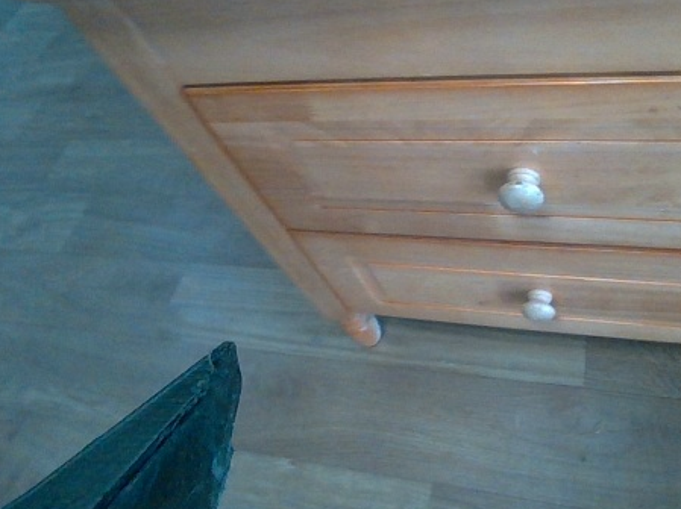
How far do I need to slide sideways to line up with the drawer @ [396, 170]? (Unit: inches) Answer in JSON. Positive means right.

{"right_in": -1.0}

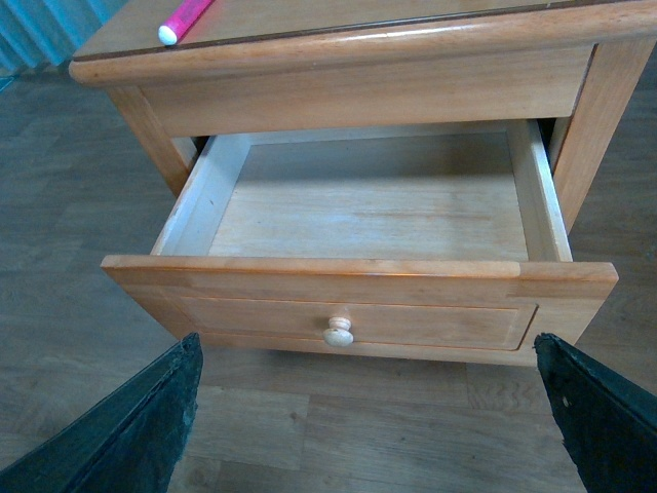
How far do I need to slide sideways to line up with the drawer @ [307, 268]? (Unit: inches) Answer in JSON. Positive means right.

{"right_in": -0.9}

